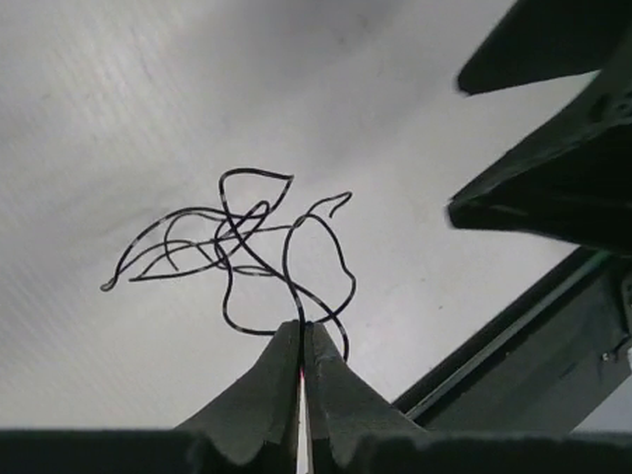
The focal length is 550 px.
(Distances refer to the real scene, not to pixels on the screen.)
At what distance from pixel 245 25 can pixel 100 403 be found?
20.7 cm

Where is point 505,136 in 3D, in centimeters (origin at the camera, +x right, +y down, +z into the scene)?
(12.6, -6.6, 37.1)

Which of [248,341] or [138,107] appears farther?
[248,341]

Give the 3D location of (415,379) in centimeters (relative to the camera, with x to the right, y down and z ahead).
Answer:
(7.1, 10.2, 38.9)

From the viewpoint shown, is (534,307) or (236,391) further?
(534,307)

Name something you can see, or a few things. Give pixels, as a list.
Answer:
- cables (231,236)

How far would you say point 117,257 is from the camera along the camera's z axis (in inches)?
10.63

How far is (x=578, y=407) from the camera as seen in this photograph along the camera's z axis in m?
0.485

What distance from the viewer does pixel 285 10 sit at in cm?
28.1

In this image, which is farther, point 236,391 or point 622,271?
point 622,271

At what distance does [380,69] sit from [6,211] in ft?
0.675

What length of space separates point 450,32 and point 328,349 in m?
0.268

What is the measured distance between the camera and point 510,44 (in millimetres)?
240

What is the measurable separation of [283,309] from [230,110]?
117 millimetres

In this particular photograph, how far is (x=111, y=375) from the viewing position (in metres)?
0.283

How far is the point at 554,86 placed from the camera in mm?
380

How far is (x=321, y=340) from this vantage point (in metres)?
0.125

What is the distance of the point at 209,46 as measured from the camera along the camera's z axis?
26.8 centimetres
